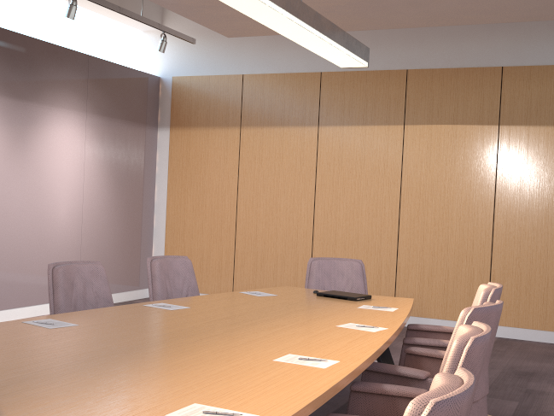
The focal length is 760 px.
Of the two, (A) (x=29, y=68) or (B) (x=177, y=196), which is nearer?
(A) (x=29, y=68)

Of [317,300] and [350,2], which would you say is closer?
[317,300]

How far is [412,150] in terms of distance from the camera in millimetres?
8982

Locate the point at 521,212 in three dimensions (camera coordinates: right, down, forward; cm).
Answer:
(272, 5, 847)

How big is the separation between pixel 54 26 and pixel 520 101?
5426 mm

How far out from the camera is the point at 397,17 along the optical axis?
6.82 m

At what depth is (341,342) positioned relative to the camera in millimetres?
3576

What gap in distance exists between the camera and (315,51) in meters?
5.01

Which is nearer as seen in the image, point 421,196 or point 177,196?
point 421,196

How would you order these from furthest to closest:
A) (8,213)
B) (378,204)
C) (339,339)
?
(378,204) > (8,213) > (339,339)

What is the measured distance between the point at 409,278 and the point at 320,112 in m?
2.32

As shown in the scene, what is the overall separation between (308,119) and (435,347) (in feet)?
17.8

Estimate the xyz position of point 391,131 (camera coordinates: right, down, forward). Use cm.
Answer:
(136, -91, 909)

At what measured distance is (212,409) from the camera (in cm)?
230

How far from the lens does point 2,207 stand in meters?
7.82

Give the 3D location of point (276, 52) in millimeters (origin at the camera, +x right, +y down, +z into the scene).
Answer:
(-12, -1983, 9722)

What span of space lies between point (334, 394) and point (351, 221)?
662 centimetres

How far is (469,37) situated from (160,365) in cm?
692

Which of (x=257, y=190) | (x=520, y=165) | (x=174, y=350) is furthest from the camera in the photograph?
(x=257, y=190)

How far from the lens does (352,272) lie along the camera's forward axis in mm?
6309

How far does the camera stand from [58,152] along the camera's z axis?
8.59 meters

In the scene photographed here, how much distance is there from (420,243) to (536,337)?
1.65 m

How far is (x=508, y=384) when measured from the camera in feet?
20.3
